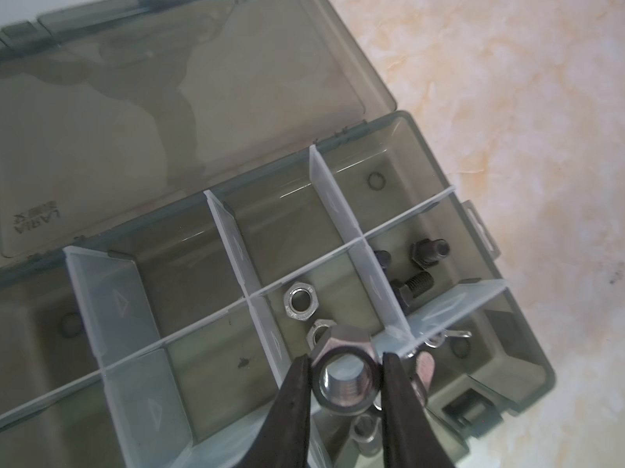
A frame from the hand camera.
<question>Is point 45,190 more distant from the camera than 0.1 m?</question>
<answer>Yes.</answer>
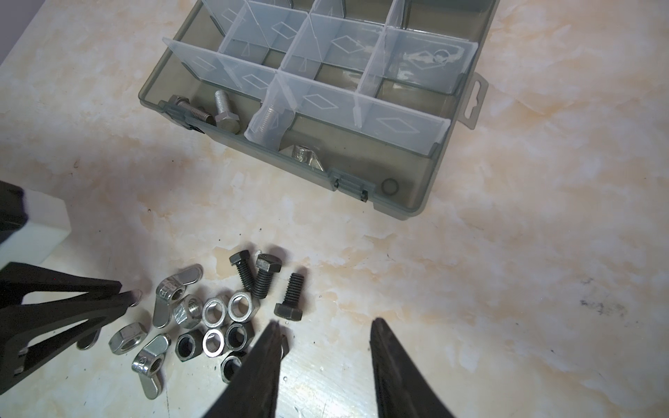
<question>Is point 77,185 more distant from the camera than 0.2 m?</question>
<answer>Yes.</answer>
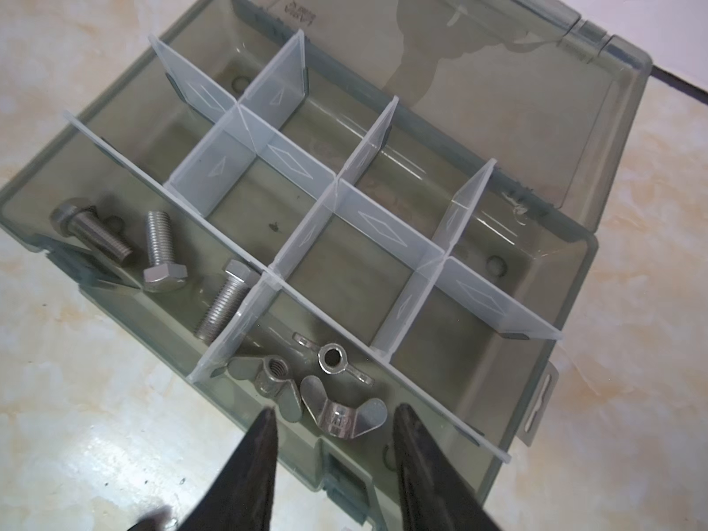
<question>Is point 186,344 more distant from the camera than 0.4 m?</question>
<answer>No.</answer>
